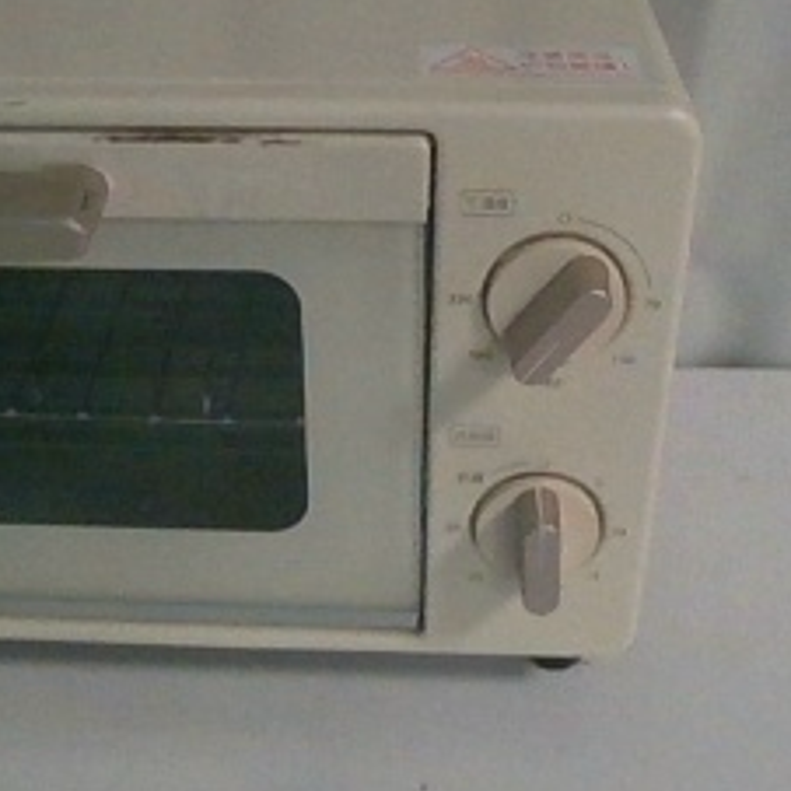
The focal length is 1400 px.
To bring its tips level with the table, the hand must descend 10.4 in.
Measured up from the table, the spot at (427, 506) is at 3.3 in.
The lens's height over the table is 13.2 in.
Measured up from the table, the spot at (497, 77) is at 8.2 in.
